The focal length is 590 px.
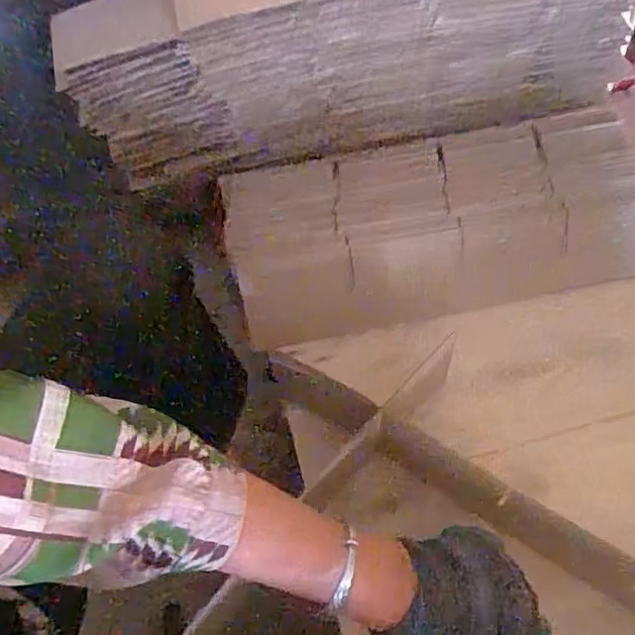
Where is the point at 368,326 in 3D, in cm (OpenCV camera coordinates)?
(6.6, 1.4, 72.5)

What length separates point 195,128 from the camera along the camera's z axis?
0.70 m

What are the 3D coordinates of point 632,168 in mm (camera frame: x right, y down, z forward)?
(387, -180, 711)

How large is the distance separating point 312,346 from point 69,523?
0.41m

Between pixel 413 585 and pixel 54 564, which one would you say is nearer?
pixel 54 564

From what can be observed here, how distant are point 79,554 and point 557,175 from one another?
26.03 inches

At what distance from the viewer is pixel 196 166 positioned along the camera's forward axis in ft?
2.38

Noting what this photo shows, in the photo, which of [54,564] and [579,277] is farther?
[579,277]

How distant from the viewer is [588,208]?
0.71 m

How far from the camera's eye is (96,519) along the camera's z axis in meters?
0.33

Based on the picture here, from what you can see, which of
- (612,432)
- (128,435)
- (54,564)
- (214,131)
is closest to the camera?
(54,564)

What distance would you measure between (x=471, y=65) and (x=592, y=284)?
0.30 meters

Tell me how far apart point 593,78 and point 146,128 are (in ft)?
1.90

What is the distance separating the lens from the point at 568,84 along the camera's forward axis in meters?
0.80

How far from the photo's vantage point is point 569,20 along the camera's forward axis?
0.69 m

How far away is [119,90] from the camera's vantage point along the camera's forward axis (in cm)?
63.4

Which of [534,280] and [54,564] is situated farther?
[534,280]

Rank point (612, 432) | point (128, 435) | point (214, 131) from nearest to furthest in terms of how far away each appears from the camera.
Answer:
point (128, 435), point (612, 432), point (214, 131)

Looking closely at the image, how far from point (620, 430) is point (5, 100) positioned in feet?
2.57

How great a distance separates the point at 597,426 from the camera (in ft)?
2.09

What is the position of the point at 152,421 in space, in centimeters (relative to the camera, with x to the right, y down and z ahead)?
(-10.2, 6.7, 37.7)

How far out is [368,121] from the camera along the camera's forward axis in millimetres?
757

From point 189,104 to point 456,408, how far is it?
0.44 m
